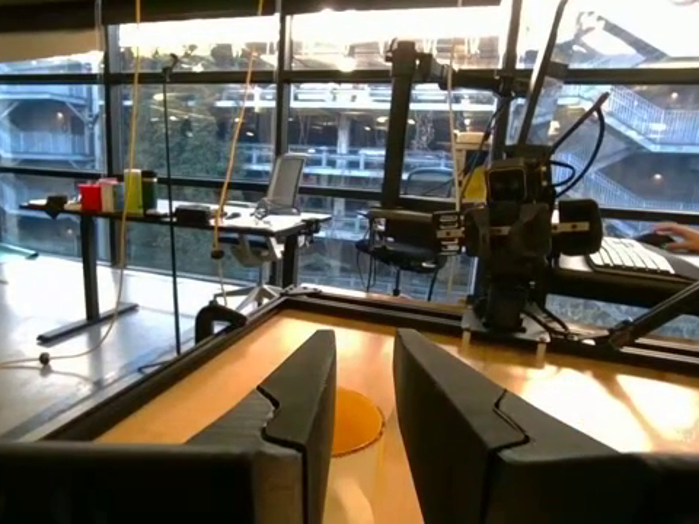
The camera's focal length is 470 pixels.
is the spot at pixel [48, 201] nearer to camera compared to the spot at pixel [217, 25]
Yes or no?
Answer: yes
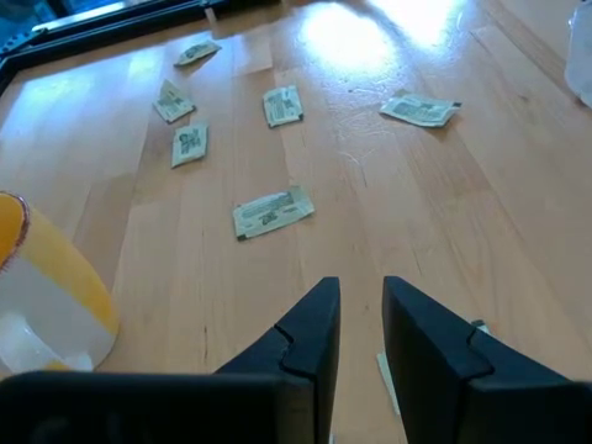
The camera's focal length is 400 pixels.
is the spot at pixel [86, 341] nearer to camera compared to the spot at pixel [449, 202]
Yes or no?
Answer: yes
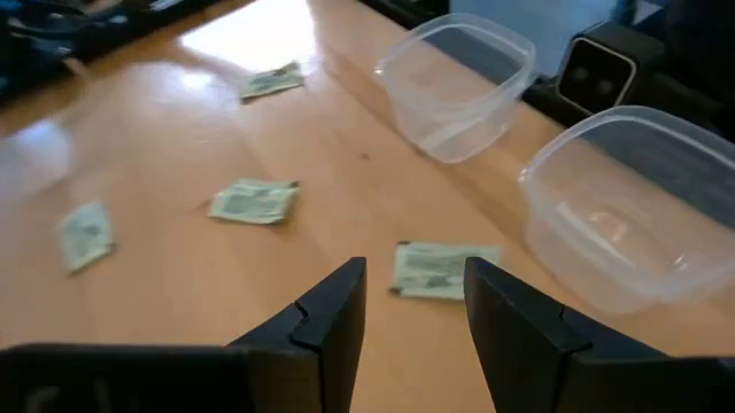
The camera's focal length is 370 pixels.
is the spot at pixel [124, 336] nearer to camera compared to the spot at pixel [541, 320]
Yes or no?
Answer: no
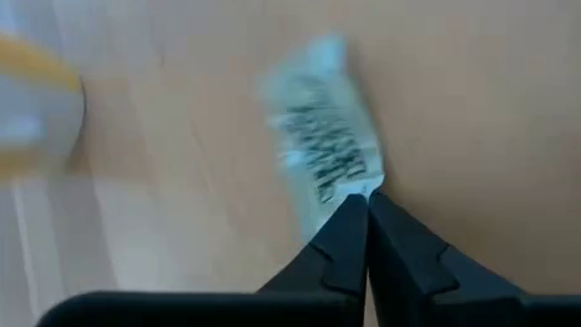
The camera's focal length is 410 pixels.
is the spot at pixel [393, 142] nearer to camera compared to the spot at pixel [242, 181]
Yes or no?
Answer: yes
